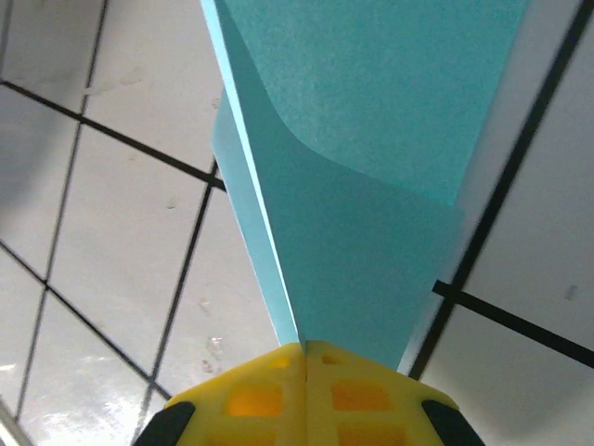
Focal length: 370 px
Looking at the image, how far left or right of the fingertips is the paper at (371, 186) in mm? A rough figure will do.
21 millimeters to the right.
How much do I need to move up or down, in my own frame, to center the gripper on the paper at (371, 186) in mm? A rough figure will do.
33 millimeters up.
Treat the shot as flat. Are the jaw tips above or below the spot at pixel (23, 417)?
Above.
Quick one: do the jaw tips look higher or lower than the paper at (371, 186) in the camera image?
Lower.
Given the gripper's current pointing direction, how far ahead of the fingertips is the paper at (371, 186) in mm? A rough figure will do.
40 millimeters.
